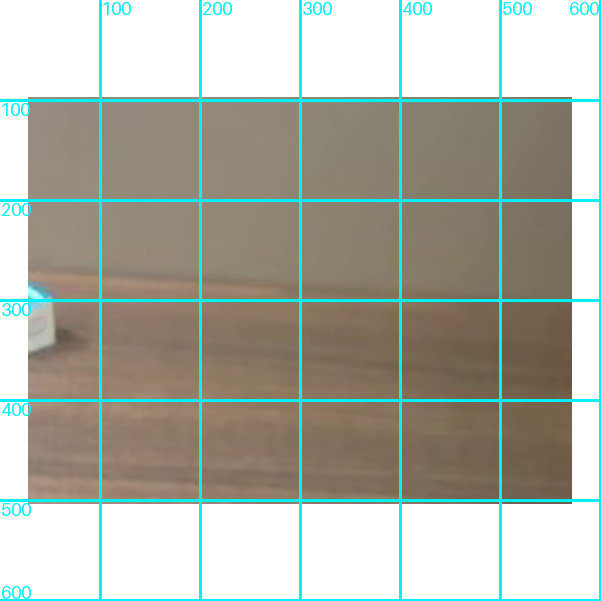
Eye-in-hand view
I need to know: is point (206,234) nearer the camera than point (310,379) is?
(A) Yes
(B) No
B
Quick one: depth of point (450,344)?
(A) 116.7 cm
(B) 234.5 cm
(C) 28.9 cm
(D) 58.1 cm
D
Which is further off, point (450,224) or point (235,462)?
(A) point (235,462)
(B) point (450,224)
B
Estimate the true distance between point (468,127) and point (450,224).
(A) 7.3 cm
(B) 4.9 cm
A
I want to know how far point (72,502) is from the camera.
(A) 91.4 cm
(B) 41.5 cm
B
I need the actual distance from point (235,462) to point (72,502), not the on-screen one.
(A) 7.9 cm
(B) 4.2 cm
A
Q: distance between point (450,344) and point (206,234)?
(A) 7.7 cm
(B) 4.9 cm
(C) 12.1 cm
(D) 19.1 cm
D
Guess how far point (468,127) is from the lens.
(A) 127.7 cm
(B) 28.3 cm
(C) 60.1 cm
C
